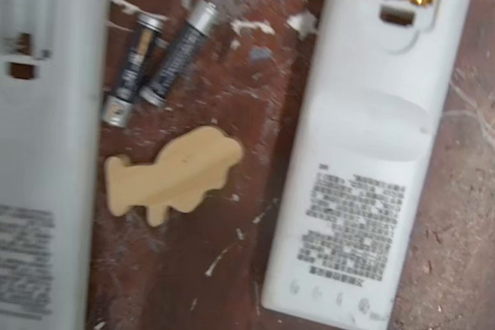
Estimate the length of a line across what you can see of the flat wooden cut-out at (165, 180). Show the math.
Physical size ≈ 5.8 cm
Endpoints: (106, 200), (242, 155)
Size in pixels = √((242 - 106)² + (200 - 155)²) = 143 px
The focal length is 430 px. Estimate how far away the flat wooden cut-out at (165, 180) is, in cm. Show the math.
Depth = focal length · physical size / size in pixels = 430 · 5.8 / 143 = 17.4 cm
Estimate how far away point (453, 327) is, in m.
0.176
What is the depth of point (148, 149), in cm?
17.9
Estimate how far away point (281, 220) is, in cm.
16.2
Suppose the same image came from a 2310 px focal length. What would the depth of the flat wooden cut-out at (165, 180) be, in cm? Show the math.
Depth = focal length · physical size / size in pixels = 2310 · 5.8 / 143 = 93.7 cm
